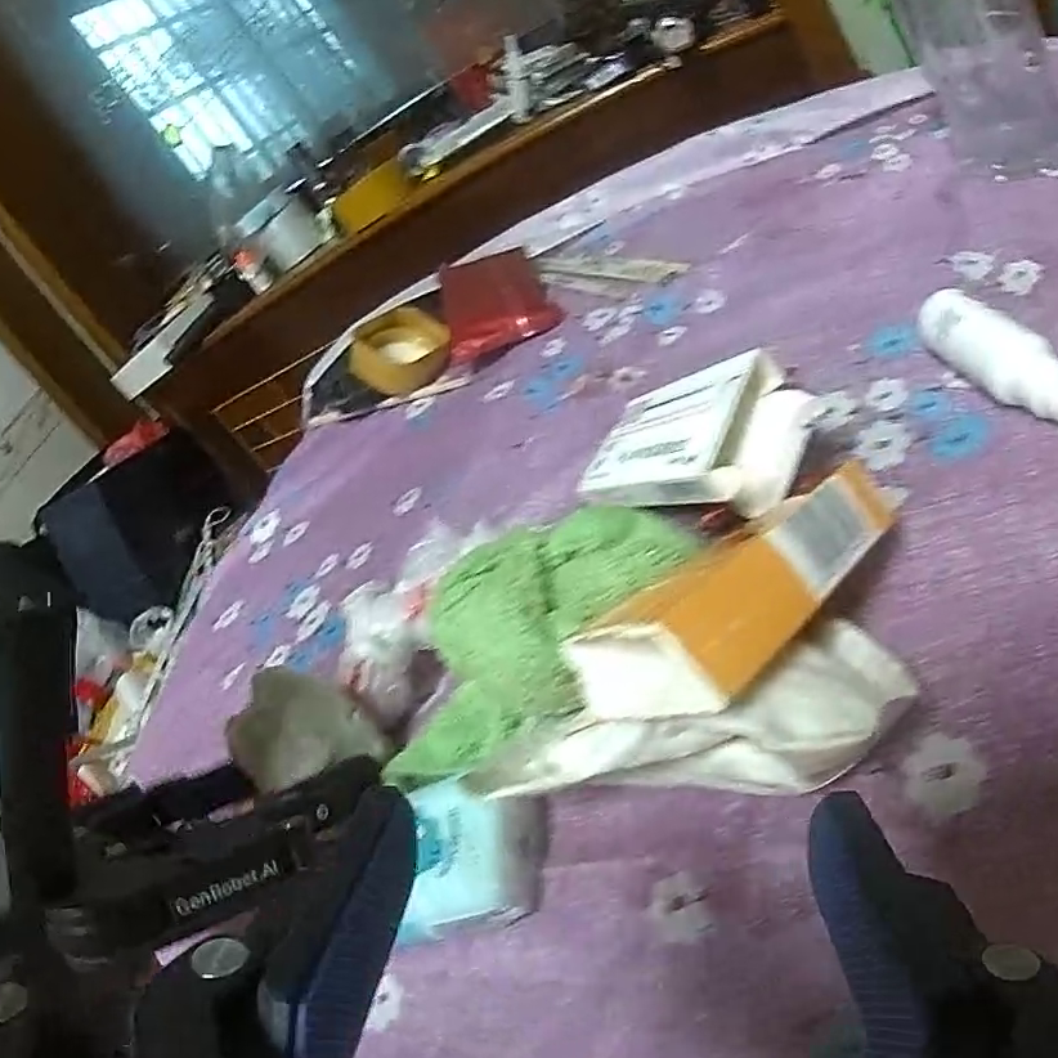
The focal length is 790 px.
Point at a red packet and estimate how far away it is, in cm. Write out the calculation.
Location: (492, 301)
Opposite edges: (442, 320), (543, 286)
Span in pixels = √((543 − 442)² + (320 − 286)²) = 107 px
True span ≈ 8.0 cm
Distance from the camera = focal length × true span ÷ span in pixels = 790 × 8.0 ÷ 107 = 59.1 cm
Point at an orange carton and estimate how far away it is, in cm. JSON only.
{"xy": [677, 650], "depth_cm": 17.6}
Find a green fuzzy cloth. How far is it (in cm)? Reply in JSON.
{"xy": [512, 597], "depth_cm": 24.0}
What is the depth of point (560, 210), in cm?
67.1
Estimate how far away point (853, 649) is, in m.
0.21
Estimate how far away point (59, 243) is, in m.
1.06
